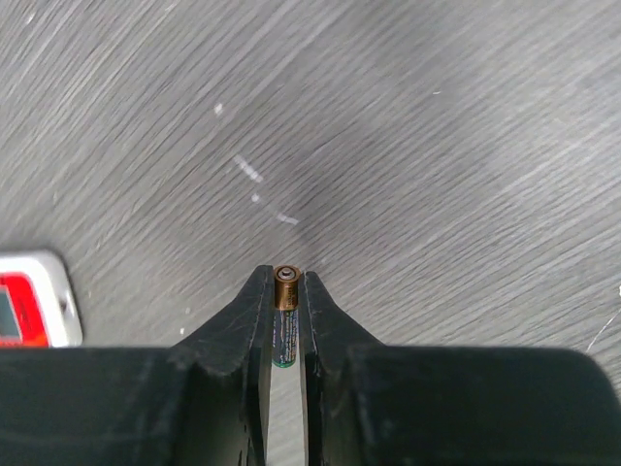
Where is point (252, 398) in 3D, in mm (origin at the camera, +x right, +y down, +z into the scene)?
(-10, 29, 72)

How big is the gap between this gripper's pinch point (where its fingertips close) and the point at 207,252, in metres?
0.050

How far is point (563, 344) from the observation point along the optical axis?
159 mm

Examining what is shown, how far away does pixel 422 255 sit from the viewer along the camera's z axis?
16.2cm

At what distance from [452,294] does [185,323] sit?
0.390ft

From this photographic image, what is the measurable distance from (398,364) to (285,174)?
13.7 cm

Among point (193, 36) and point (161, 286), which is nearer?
point (193, 36)

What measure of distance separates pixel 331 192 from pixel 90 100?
0.110 metres

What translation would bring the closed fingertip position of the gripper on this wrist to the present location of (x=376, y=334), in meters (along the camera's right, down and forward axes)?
(0.036, 0.025, 0.025)

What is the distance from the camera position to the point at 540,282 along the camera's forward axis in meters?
0.155

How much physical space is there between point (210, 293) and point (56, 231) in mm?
83

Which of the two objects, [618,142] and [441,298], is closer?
[618,142]

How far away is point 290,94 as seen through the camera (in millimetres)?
157

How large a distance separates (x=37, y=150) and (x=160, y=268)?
0.079m

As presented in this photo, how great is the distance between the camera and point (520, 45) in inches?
5.40

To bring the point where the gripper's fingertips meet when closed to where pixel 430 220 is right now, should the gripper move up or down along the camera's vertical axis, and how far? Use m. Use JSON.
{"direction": "up", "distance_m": 0.022}

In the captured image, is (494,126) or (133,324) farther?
(133,324)

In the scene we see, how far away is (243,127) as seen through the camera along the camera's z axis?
0.538 feet

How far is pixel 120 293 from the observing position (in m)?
0.198

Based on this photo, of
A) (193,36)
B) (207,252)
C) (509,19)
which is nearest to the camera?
(509,19)

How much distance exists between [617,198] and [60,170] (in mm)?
222

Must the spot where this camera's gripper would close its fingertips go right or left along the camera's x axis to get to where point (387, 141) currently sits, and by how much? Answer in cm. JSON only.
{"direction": "right", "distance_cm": 3.6}

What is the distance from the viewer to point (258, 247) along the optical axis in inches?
6.92

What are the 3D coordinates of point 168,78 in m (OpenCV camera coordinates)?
(-0.057, -0.062, 0.165)

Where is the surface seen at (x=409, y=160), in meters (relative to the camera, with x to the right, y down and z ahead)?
(0.036, -0.026, 0.154)

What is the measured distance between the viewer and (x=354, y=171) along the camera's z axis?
0.159 meters

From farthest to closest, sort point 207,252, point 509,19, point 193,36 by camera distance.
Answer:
point 207,252
point 193,36
point 509,19
